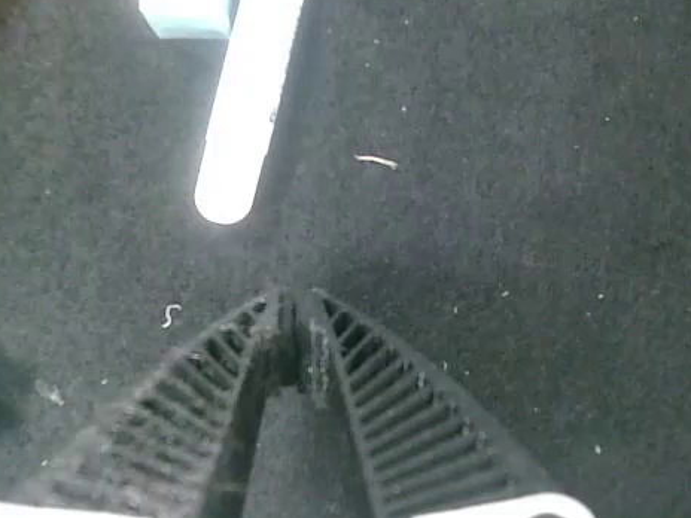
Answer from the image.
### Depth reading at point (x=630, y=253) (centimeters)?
14.1 cm

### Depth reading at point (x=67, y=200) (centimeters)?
13.7 cm

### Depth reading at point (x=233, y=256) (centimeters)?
13.9 cm

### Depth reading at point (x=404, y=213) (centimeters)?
14.0 cm

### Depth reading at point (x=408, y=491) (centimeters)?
8.7 cm

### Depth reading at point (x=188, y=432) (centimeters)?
9.4 cm

